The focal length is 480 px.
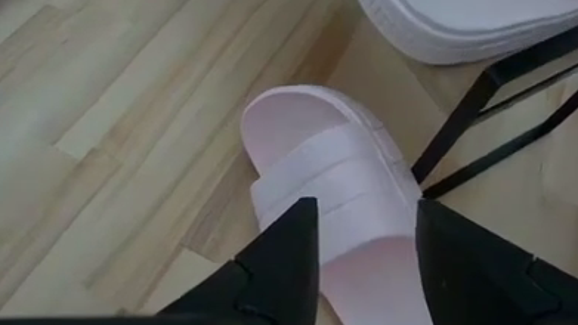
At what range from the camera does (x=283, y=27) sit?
44.3cm

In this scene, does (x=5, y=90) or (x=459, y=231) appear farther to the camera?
(x=5, y=90)

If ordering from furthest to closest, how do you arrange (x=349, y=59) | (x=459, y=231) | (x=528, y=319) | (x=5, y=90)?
1. (x=349, y=59)
2. (x=5, y=90)
3. (x=459, y=231)
4. (x=528, y=319)

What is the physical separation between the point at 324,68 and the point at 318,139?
0.165 metres

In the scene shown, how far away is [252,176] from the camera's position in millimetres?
368

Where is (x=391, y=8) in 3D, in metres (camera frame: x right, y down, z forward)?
(0.047, -0.072, 0.216)

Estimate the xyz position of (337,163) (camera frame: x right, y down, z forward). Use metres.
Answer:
(0.028, 0.000, 0.270)

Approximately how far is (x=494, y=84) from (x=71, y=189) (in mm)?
287

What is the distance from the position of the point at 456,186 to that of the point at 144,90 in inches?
10.42

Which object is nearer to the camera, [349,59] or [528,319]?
[528,319]

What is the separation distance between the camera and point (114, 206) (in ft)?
1.134

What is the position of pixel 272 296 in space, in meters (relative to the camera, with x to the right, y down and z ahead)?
(-0.002, 0.018, 0.064)

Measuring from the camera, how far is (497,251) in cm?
7.6

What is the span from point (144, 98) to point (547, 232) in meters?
0.343

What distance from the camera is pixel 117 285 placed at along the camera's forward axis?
32.1cm

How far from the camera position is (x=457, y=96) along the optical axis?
228mm

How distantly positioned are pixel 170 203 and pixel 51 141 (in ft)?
0.331

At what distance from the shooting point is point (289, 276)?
0.230 ft

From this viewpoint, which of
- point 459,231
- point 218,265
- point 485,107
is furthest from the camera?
point 218,265

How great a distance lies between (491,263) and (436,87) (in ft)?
0.577

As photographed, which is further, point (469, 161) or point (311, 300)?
point (469, 161)

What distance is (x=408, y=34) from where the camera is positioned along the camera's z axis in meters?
0.216

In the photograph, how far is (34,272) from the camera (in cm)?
31.9
